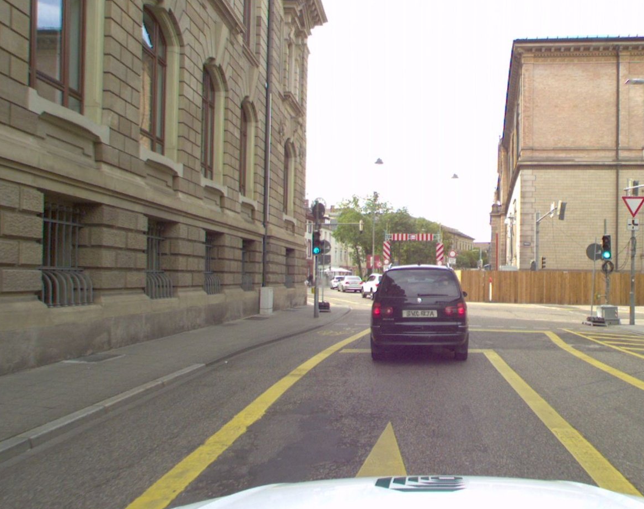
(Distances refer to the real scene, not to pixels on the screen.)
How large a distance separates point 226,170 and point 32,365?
9768 mm

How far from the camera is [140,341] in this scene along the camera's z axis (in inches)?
464

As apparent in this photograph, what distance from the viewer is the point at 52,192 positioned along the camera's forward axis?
9417 mm

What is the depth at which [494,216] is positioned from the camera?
65.7 metres

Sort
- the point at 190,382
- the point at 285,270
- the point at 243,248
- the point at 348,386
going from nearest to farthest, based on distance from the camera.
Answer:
the point at 348,386, the point at 190,382, the point at 243,248, the point at 285,270

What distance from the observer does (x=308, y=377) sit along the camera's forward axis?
26.6 ft

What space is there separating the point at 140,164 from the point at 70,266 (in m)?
2.65

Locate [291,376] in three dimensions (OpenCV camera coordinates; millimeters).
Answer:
(-403, 1822, 8201)

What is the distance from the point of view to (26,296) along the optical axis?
8.78 metres

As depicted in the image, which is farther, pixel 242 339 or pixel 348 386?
pixel 242 339

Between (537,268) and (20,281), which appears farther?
(537,268)

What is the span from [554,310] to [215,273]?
16.6 m

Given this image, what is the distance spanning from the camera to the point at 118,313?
36.1 ft

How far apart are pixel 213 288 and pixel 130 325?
17.5 feet

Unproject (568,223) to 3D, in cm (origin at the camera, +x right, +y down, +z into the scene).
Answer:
(1738, -215, 3537)

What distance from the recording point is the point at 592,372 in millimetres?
7928

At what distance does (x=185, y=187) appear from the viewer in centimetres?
1430

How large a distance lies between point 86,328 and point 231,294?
7570 millimetres

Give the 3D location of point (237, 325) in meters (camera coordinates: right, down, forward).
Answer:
(-2.24, 2.00, 15.74)

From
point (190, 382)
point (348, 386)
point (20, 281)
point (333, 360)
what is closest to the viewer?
point (348, 386)

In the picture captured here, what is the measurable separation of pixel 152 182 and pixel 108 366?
5.20 meters

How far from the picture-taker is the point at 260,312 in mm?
20346

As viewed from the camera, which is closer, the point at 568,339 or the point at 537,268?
the point at 568,339
